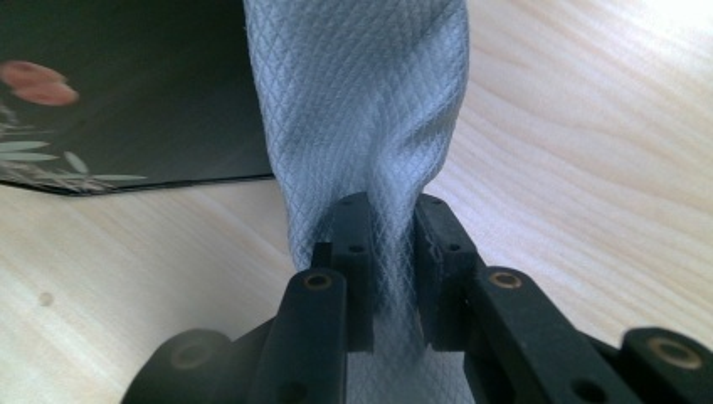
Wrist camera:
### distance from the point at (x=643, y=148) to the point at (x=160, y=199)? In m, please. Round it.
0.23 meters

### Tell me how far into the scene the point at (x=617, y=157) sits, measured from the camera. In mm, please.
177 millimeters

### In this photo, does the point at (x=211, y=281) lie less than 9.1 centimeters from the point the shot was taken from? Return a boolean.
False

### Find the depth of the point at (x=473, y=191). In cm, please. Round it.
17 centimeters

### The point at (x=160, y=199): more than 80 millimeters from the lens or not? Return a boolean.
True

